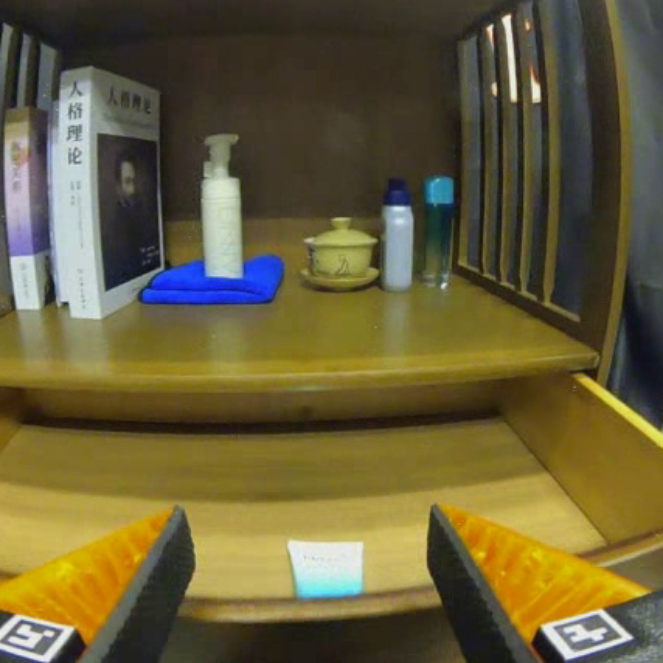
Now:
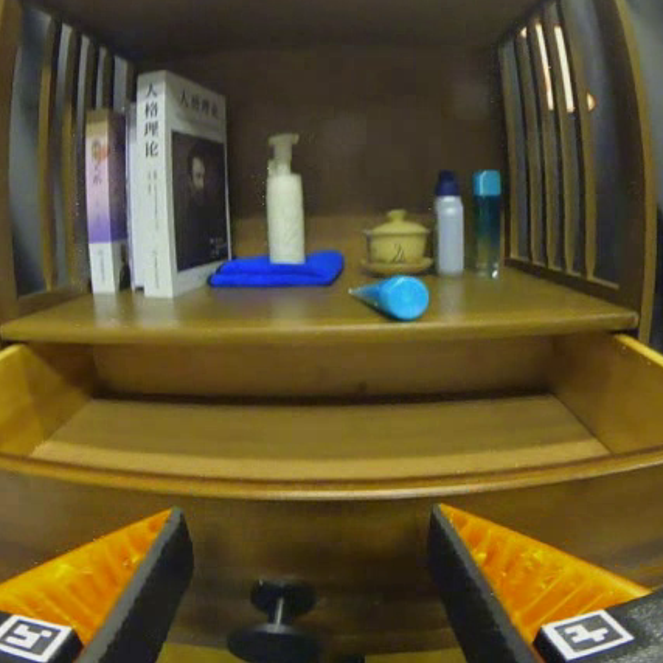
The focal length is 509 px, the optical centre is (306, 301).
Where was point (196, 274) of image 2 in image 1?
[125, 289]
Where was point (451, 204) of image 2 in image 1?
[400, 214]
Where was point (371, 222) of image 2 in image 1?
[314, 228]
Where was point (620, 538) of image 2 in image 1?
hidden
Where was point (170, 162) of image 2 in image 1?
[95, 170]
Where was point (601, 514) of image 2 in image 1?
hidden
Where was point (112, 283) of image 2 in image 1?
[36, 299]
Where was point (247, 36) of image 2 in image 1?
[186, 23]
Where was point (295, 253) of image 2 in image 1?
[232, 265]
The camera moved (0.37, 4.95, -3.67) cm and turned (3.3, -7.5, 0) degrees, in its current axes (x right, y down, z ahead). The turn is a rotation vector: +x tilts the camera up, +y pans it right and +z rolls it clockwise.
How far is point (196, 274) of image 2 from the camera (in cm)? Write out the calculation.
Same point in image 1: (125, 289)
Lens distortion: too large to triangulate
Depth by eye ≈ 55.5 cm
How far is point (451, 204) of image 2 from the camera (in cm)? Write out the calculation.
Same point in image 1: (400, 214)
Lens distortion: too large to triangulate
Depth by eye ≈ 55.5 cm
